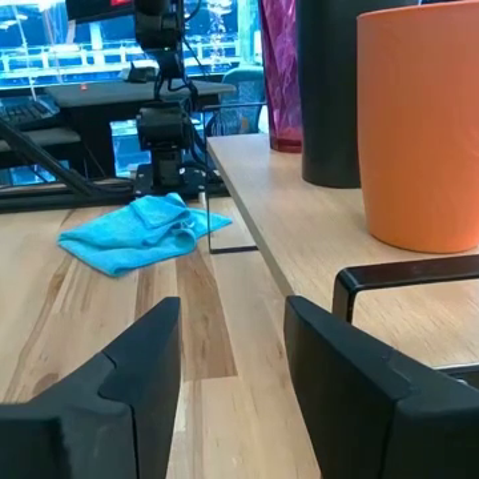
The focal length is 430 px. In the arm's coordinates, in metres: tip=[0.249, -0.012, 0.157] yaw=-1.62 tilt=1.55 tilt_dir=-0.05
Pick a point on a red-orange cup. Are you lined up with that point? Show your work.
Red-orange cup: pixel (455, 120)
Spot straight below the gripper: below the picture
Error right in the picture ≈ 0.092 m
Error up in the picture ≈ 0.080 m
Picture right, in the arm's axes = (cos(yaw), sin(yaw)) = (cos(-1.62), sin(-1.62)) = (-0.049, -0.999)
Picture up, in the arm's axes = (-sin(yaw), cos(yaw)) = (0.999, -0.049)
Move = error right * picture right + error up * picture up = 0.092 * (-0.049, -0.999) + 0.080 * (0.999, -0.049) = (0.075, -0.096) m
Goal = tip + move = (0.249, -0.012) + (0.075, -0.096) = (0.324, -0.108) m
Distance to move = sqrt(0.075^2 + (-0.096)^2) = 0.122 m
Lined up (within 0.02 m)? 0.122 >= 0.02, so no
